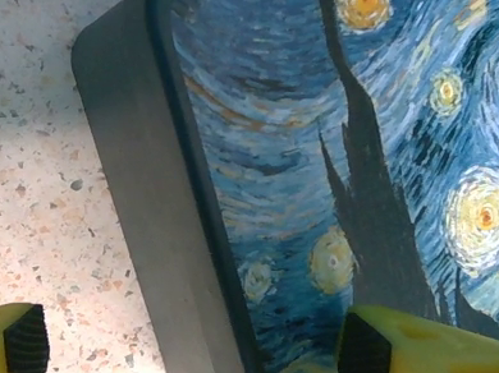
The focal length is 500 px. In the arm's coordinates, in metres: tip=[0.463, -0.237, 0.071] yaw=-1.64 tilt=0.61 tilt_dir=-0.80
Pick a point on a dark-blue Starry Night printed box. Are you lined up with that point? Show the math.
Dark-blue Starry Night printed box: pixel (339, 93)
Going straight down, the gripper lands at: (190, 330)
Error right in the image ≈ 0.021 m
Error up in the image ≈ 0.045 m
Image right, in the arm's axes = (cos(yaw), sin(yaw)) = (cos(-1.64), sin(-1.64)) = (-0.069, -0.998)
Image up, in the arm's axes = (-sin(yaw), cos(yaw)) = (0.998, -0.069)
Move = error right × image right + error up × image up = 0.021 × (-0.069, -0.998) + 0.045 × (0.998, -0.069) = (0.043, -0.024) m
Goal = tip + move = (0.463, -0.237) + (0.043, -0.024) = (0.506, -0.261) m
Distance to move = √(0.043² + (-0.024)²) = 0.049 m
Lined up (within 0.02 m)? 0.049 ≥ 0.02, so no
